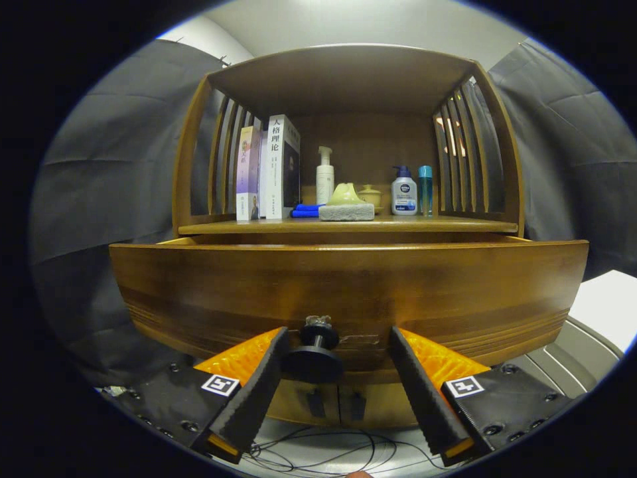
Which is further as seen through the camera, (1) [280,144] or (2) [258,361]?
(1) [280,144]

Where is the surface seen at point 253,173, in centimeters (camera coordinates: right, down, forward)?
(-14.1, -15.9, 43.1)

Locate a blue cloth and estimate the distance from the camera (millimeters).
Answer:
[305,213], 441 millimeters

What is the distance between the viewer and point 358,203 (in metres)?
0.27

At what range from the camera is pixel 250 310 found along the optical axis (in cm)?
15.6

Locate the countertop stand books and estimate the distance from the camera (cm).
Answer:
(269,169), 41.6 cm

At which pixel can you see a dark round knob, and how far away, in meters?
(314,362), 0.112 meters

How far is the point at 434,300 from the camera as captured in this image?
13.2 centimetres

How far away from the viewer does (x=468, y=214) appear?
0.36 m

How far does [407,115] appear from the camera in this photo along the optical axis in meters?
0.51

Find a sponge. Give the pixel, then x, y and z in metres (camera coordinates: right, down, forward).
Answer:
(346, 211), at (0.033, -0.039, 0.265)

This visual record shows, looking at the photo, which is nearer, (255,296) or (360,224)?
(255,296)

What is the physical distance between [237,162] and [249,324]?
387 mm

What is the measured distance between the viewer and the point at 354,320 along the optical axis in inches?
5.64

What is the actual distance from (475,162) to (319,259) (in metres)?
0.41

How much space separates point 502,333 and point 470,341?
38 mm

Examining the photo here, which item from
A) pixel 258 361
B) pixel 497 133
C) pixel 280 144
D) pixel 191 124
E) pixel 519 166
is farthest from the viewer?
pixel 280 144

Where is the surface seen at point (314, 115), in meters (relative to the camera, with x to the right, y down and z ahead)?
(-0.028, -0.434, 0.570)

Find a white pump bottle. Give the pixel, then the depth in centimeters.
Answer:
(324, 176), 49.0 centimeters

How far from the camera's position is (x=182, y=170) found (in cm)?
30.2

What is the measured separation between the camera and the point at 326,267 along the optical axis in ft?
0.46

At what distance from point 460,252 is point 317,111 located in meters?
0.62
